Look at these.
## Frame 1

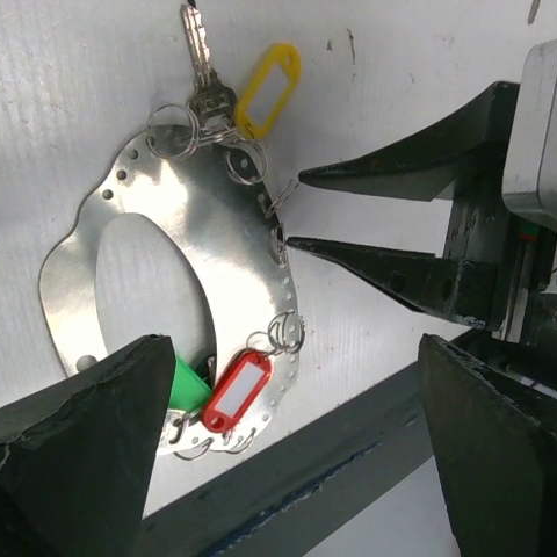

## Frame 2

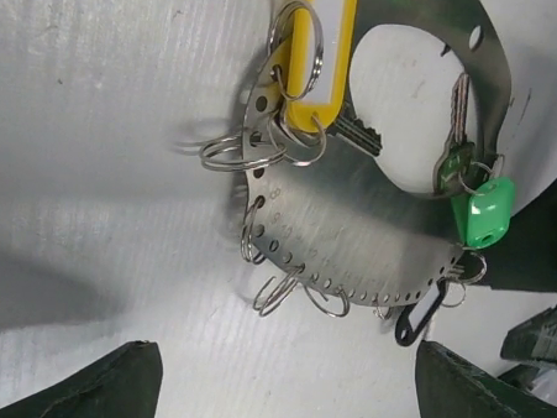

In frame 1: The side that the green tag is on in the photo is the left.
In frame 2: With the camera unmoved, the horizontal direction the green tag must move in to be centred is left.
